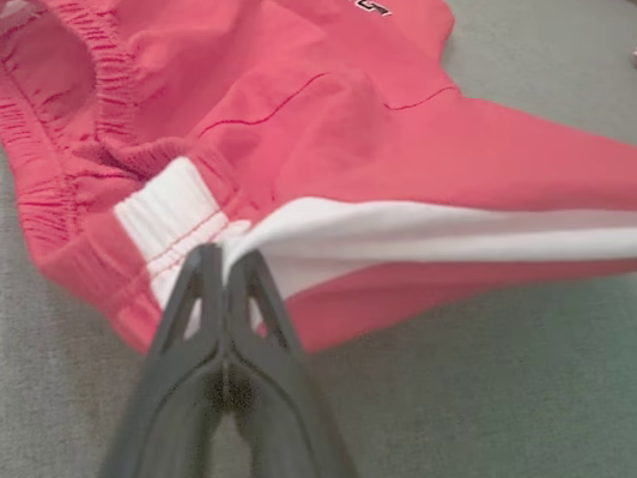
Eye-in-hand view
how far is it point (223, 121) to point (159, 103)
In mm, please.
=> 29 mm
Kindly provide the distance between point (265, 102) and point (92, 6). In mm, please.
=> 80 mm
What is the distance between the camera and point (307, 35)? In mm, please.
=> 298 mm
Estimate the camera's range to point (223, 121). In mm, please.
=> 236 mm
